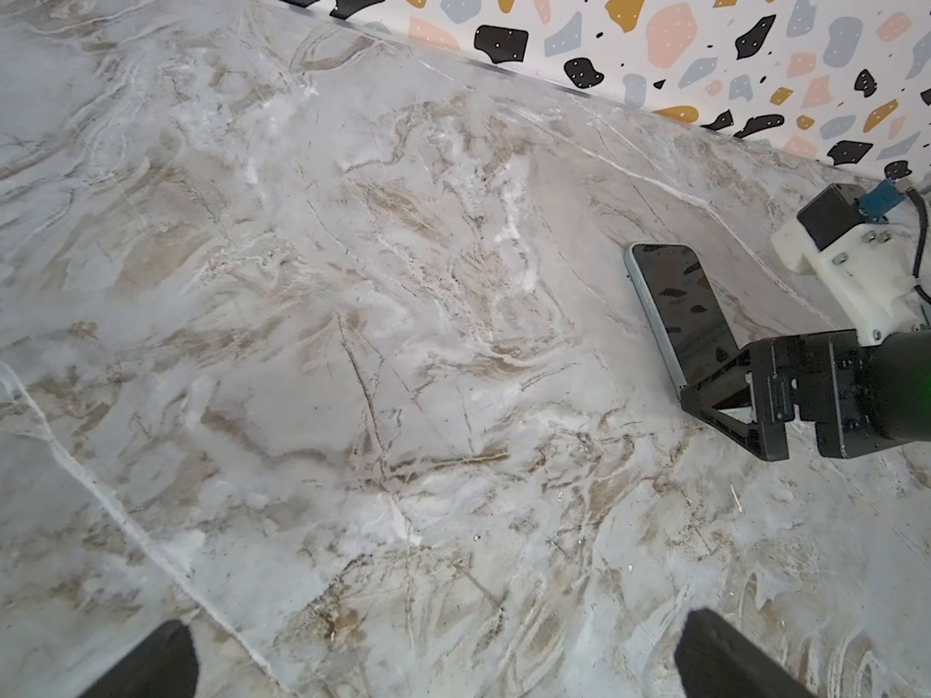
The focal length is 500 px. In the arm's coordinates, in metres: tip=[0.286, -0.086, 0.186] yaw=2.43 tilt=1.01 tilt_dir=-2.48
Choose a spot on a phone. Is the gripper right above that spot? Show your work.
Phone: at (698, 346)
Spot straight below the gripper: (319, 665)
Offset right in the image ≈ 0.277 m
Offset up in the image ≈ 0.206 m
Image right, in the arm's axes = (cos(yaw), sin(yaw)) = (cos(2.43), sin(2.43)) = (-0.757, 0.653)
Image up, in the arm's axes = (-sin(yaw), cos(yaw)) = (-0.653, -0.757)
Move = offset right × image right + offset up × image up = 0.277 × (-0.757, 0.653) + 0.206 × (-0.653, -0.757) = (-0.344, 0.025) m
Target = tip + move = (0.286, -0.086) + (-0.344, 0.025) = (-0.058, -0.061) m
Length of the move = √((-0.344)² + 0.025²) = 0.345 m
Lined up (within 0.02 m)? 0.345 ≥ 0.02, so no
